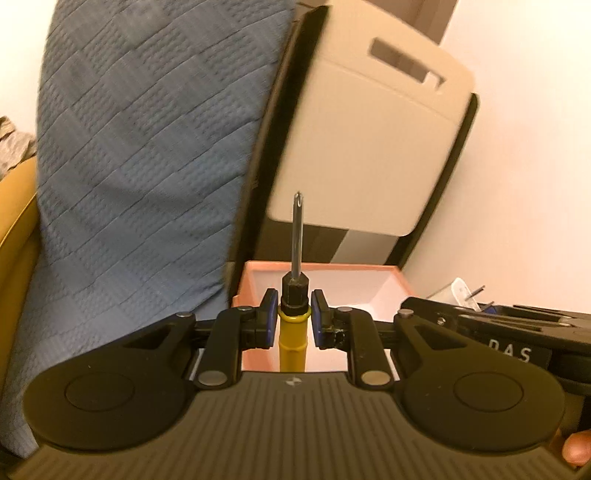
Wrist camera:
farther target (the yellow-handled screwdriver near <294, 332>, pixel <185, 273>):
pixel <185, 273>
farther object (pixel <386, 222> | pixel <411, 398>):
pixel <386, 222>
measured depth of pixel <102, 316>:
37.2 centimeters
